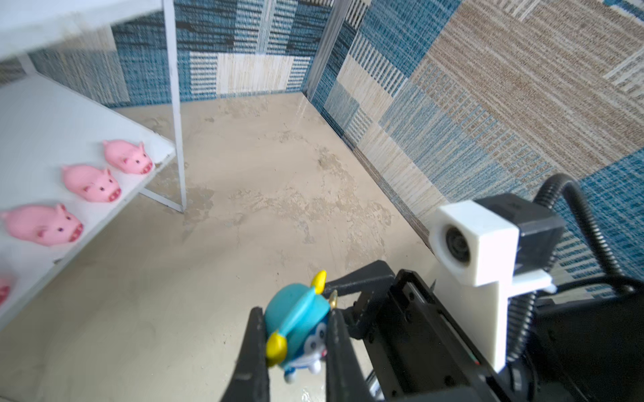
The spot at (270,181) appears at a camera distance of 22 in.
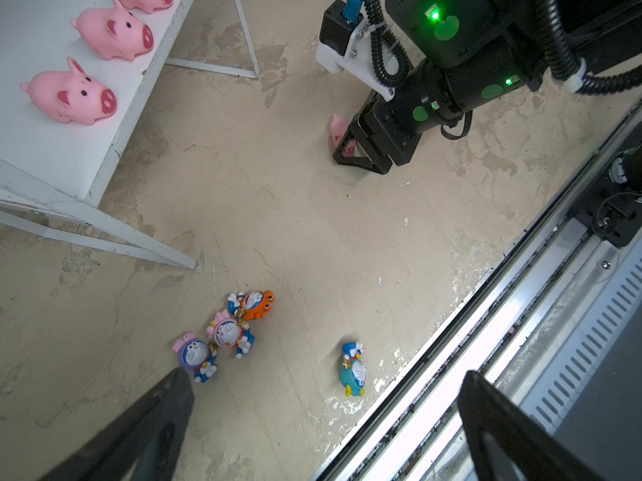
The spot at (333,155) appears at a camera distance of 14 in.
